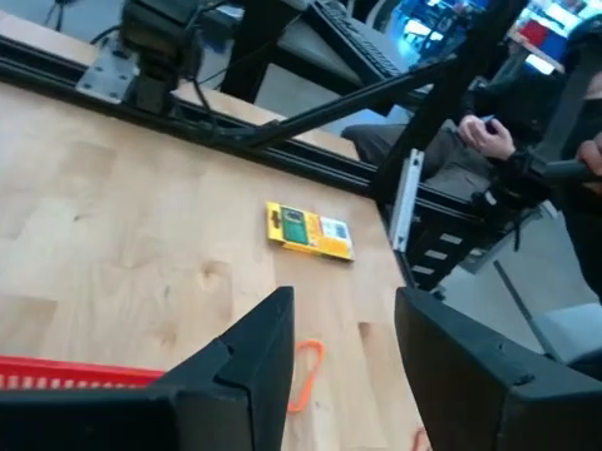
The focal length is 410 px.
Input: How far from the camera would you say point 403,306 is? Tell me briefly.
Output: 9.8 cm from the camera.
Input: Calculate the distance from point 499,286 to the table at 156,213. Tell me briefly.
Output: Roughly 228.8 cm in a straight line.
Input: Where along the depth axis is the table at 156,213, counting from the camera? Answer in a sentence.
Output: It's about 42.9 cm away.
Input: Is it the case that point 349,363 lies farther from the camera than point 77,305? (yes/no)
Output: yes
